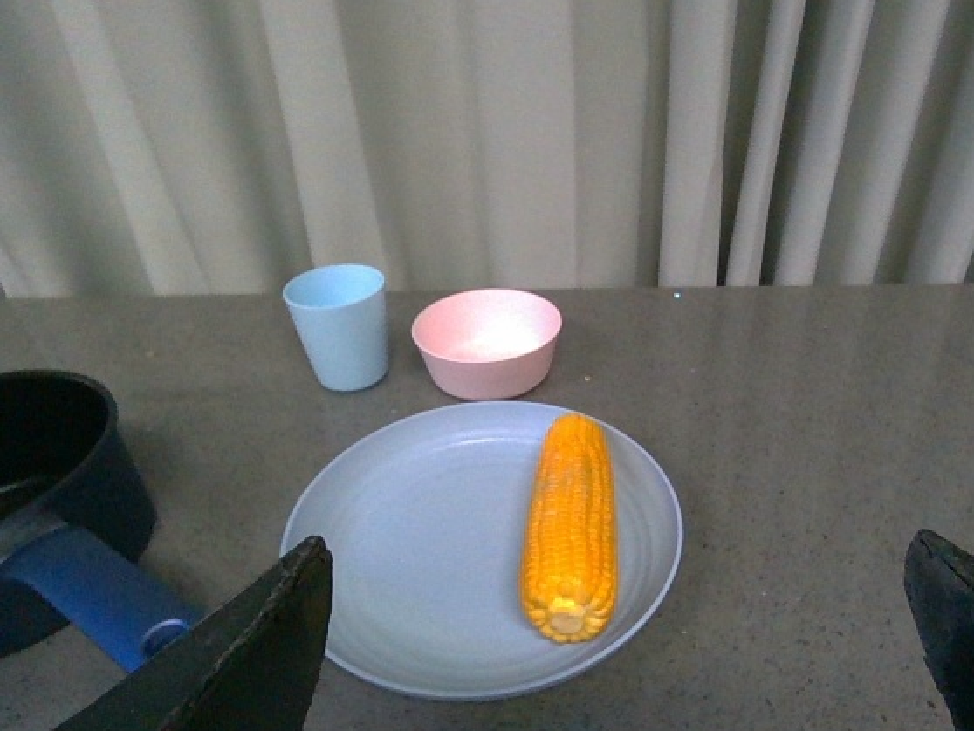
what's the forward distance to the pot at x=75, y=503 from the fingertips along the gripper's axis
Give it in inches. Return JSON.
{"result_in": 8.1}
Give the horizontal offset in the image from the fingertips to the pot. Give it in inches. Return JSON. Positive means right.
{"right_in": -10.3}
